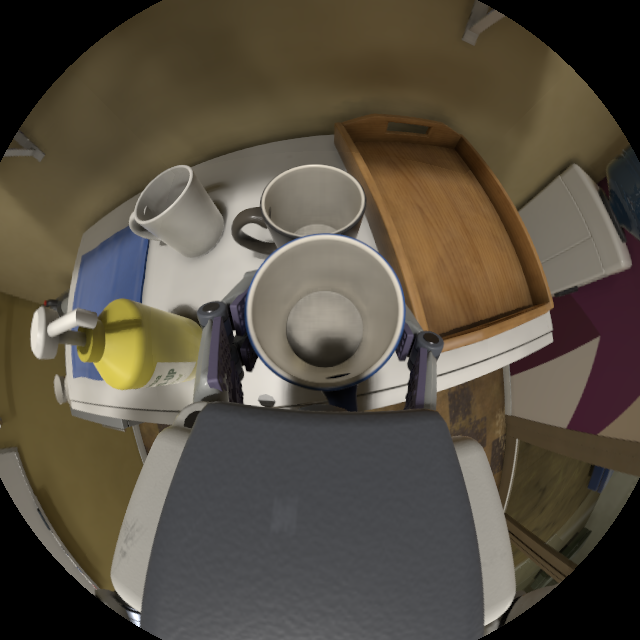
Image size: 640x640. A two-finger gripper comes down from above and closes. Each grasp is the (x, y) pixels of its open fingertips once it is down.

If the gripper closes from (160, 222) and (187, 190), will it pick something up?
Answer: No

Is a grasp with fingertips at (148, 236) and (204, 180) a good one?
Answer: Yes

